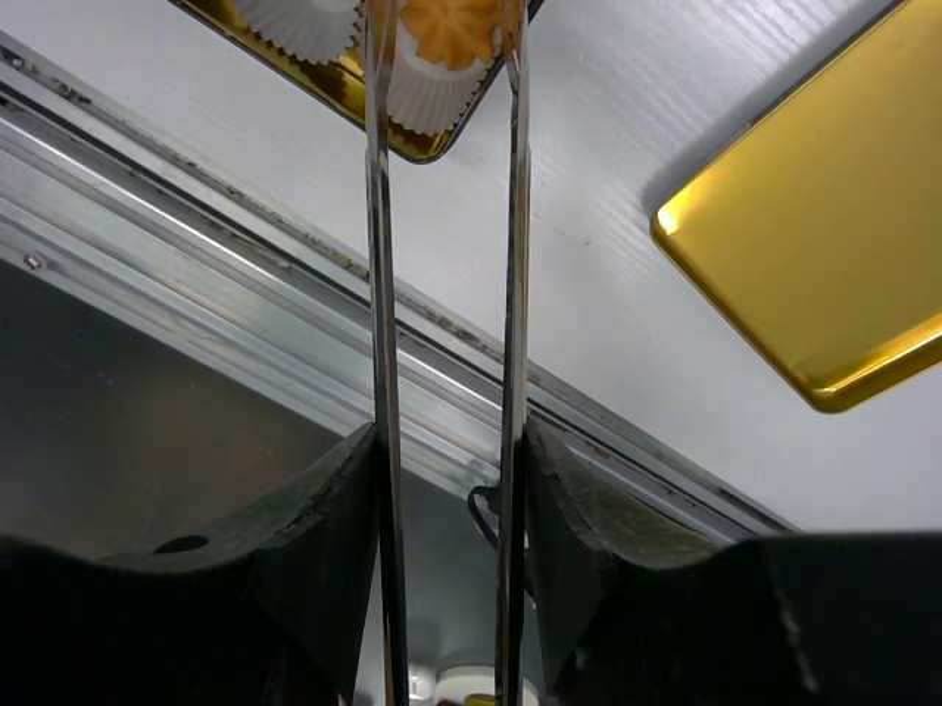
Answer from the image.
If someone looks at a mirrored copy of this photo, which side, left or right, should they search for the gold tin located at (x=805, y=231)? left
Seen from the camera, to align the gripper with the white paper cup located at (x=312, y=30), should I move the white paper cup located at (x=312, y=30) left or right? right
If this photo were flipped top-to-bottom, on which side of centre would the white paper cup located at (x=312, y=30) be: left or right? left
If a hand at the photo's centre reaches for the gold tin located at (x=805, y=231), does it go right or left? right
